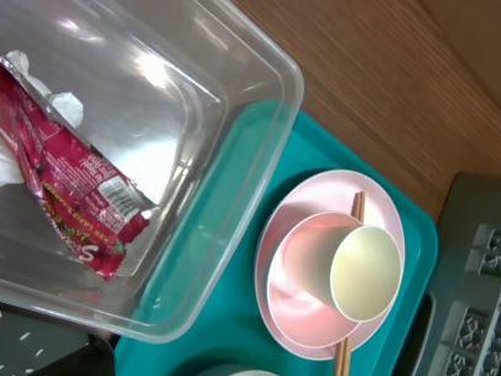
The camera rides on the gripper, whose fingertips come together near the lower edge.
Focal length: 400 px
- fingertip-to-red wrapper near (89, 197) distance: 8.9 inches.
